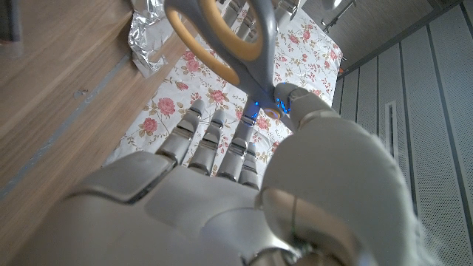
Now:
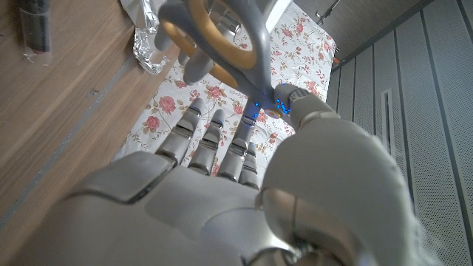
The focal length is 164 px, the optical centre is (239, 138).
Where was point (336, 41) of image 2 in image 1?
[342, 50]
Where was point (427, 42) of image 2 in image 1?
[433, 56]
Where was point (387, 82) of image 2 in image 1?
[391, 94]
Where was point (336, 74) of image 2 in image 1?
[339, 84]
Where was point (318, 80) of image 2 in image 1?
[324, 88]
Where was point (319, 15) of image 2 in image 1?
[325, 24]
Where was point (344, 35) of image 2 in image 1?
[349, 45]
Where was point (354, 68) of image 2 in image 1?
[357, 78]
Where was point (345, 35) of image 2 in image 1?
[350, 44]
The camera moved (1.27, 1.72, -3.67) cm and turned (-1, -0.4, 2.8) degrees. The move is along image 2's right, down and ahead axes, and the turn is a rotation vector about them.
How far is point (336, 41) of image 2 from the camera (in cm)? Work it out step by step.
Match in image 1: (342, 50)
Lens distortion: small, but non-square pixels can throw off triangulation
Depth ≈ 194.9 cm
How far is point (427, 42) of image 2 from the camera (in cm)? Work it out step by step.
Match in image 1: (433, 56)
Lens distortion: small, but non-square pixels can throw off triangulation
Depth ≈ 133.5 cm
